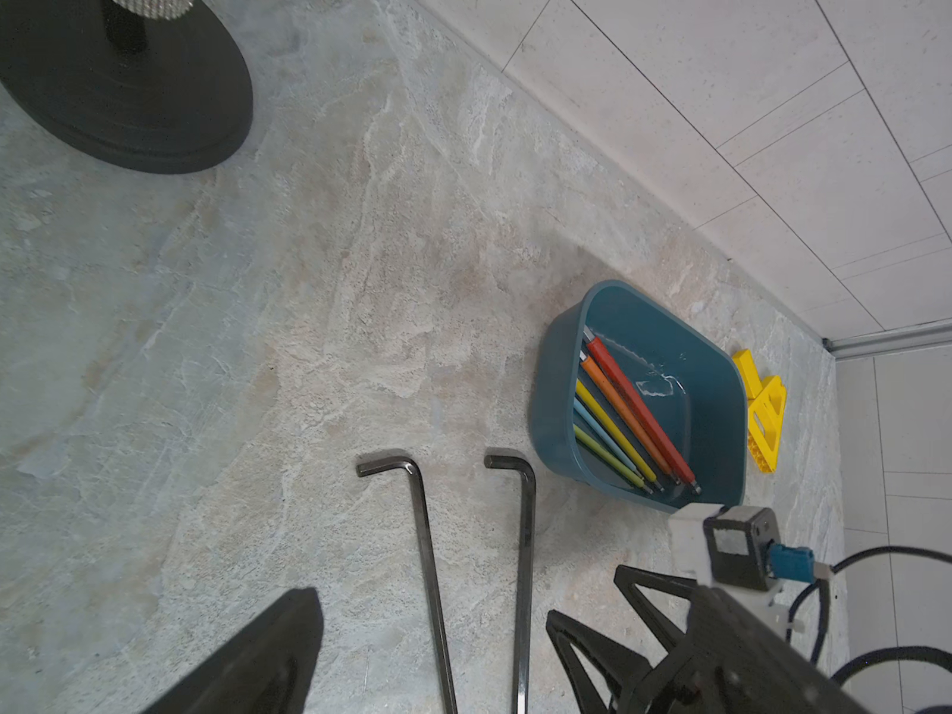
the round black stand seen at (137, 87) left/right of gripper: left
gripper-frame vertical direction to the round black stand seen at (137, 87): up
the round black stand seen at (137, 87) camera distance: 21 cm
